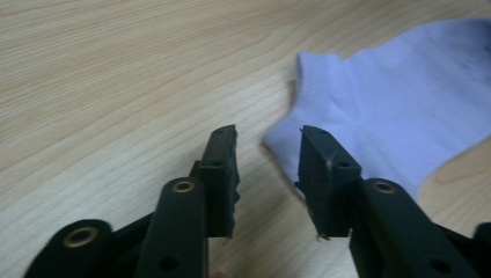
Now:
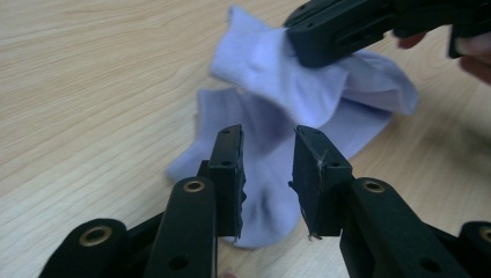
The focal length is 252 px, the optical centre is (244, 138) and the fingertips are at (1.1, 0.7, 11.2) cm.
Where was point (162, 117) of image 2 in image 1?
[256, 81]
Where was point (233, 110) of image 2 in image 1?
[336, 78]
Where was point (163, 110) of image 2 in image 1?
[257, 73]
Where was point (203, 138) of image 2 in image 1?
[304, 105]
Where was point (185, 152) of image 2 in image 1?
[283, 119]
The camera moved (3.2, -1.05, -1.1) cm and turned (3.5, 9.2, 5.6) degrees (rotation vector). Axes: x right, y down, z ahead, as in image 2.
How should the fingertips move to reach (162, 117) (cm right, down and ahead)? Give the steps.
In image 1: (256, 81)
Lens distortion: small
Without the rotation = (256, 81) rotated by (-3.5, -9.2, -5.6) degrees = (211, 98)
Parallax in x = 211 − 162 = 49 px
Pixels from centre = 211 − 244 = -33 px
Depth = (focal length × move right − pixels from centre × move ahead) / parallax = (252 × 3.2 − (-33) × (-1.1)) / 49 = (806.4 − 36.3) / 49 = 770.1 / 49 = 15.7 cm
Right of the camera = (x − centre x) × depth / focal length = (162 − 244) × 15.7 / 252 = -5.1 cm
Down from the camera = (y − centre y) × depth / focal length = (117 − 138) × 15.7 / 252 = -1.3 cm
Offset = (right, down, depth) − fingertips = (-5.1, -1.3, 15.7) − (1.1, 0.7, 11.2) = (-6.2, -2.0, 4.5) cm
Between the fingers? no
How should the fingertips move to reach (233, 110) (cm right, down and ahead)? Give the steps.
In image 1: (336, 78)
Lens distortion: small
Without the rotation = (336, 78) rotated by (-3.5, -9.2, -5.6) degrees = (286, 90)
Parallax in x = 286 − 233 = 53 px
Pixels from centre = 286 − 244 = 42 px
Depth = (focal length × move right − pixels from centre × move ahead) / parallax = (252 × 3.2 − 42 × (-1.1)) / 53 = (806.4 − (-46.2)) / 53 = 852.6 / 53 = 16.1 cm
Right of the camera = (x − centre x) × depth / focal length = (233 − 244) × 16.1 / 252 = -0.7 cm
Down from the camera = (y − centre y) × depth / focal length = (110 − 138) × 16.1 / 252 = -1.8 cm
Offset = (right, down, depth) − fingertips = (-0.7, -1.8, 16.1) − (1.1, 0.7, 11.2) = (-1.8, -2.5, 4.9) cm
Between the fingers? no
